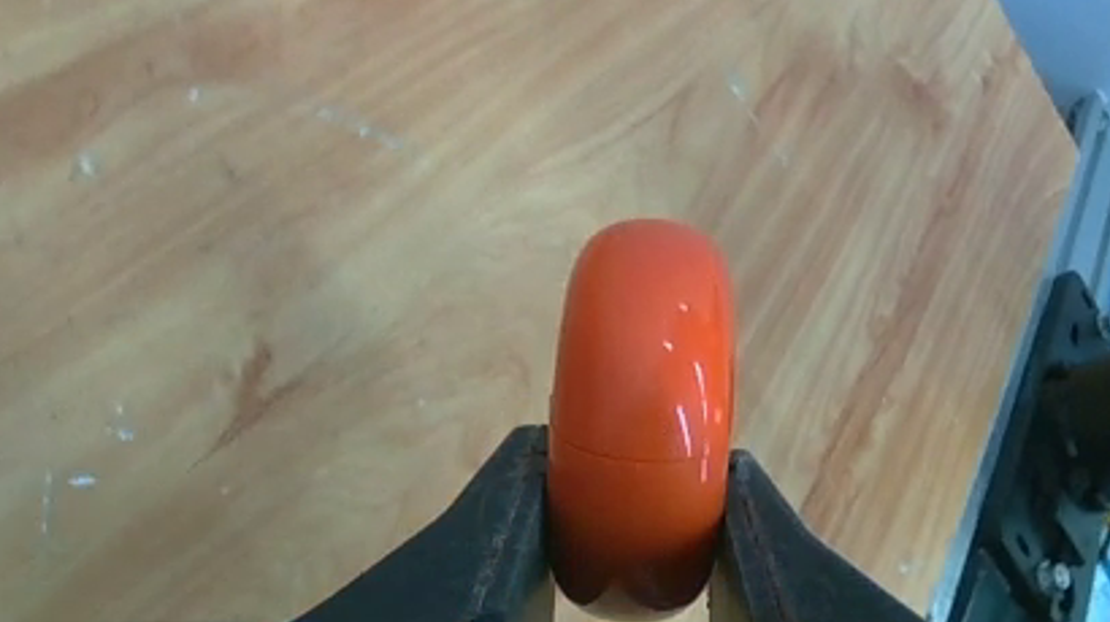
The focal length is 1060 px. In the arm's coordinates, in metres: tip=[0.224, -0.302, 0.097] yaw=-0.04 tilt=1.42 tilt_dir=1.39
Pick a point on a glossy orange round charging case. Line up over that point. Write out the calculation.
Glossy orange round charging case: at (640, 415)
Spot straight below the gripper: (325, 574)
Gap right in the picture ~ -0.026 m, ignoring height (the point only appears right of the landing spot because of the viewpoint)
Gap up in the picture ~ -0.010 m, ignoring height (the point only appears above the landing spot because of the viewpoint)
Picture right, in the arm's axes = (cos(yaw), sin(yaw)) = (cos(-0.04), sin(-0.04)) = (0.999, -0.040)
Picture up, in the arm's axes = (-sin(yaw), cos(yaw)) = (0.040, 0.999)
Move = gap right * picture right + gap up * picture up = -0.026 * (0.999, -0.040) + (-0.010) * (0.040, 0.999) = (-0.026, -0.009) m
New position = tip + move = (0.224, -0.302) + (-0.026, -0.009) = (0.198, -0.311) m
Length of the move = sqrt((-0.026)**2 + (-0.009)**2) = 0.028 m
Lined up to begin with (within 0.02 m)? 0.028 >= 0.02, so no
